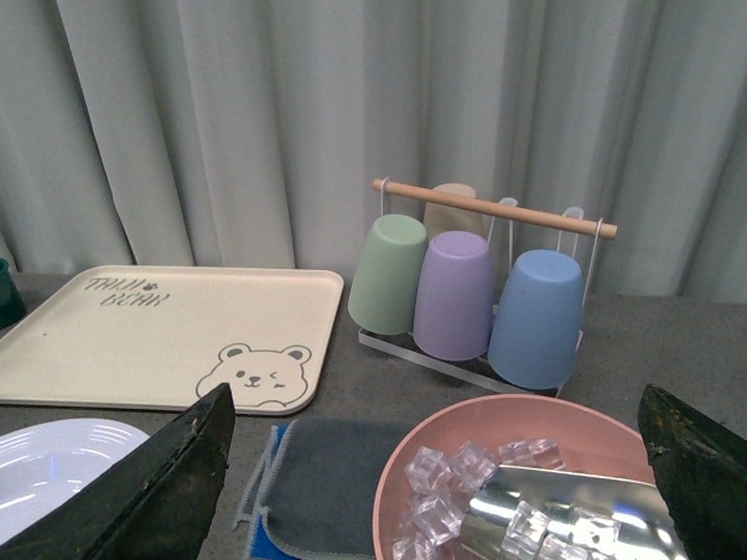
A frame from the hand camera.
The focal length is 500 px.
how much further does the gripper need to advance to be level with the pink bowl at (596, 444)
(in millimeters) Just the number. 170
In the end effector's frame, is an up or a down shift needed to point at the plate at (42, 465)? down
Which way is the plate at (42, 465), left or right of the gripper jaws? left
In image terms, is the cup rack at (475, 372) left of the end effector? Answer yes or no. No
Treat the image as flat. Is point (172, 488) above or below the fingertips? Below
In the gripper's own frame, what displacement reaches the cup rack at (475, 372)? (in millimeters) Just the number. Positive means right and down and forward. [84, 267, 327]
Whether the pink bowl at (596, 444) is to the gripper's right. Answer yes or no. Yes
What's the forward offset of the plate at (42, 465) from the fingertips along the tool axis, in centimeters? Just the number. 20.4
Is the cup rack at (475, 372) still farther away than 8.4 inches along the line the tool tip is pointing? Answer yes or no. Yes
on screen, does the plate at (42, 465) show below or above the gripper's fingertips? Below
